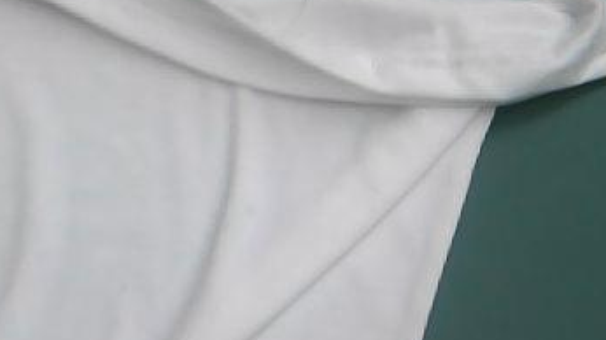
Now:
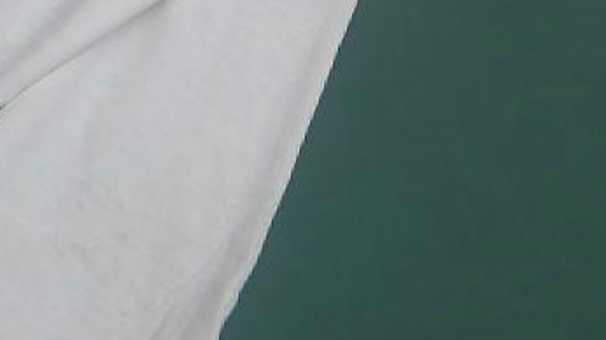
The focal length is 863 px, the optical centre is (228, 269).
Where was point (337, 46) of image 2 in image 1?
out of view
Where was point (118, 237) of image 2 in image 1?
out of view
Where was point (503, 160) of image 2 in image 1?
out of view
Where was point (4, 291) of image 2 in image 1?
out of view
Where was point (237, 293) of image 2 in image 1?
out of view
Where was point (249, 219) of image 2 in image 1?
out of view
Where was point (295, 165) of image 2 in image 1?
out of view
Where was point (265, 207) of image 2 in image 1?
out of view
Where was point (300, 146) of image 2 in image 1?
out of view
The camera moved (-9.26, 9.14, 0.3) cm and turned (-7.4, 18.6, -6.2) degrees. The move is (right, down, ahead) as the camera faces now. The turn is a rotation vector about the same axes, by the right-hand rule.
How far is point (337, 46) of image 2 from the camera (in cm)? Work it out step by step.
Same point in image 1: out of view, so can't triangulate
Depth: about 36.4 cm
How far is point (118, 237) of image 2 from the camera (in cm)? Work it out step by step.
Same point in image 1: out of view, so can't triangulate
Depth: about 33.5 cm
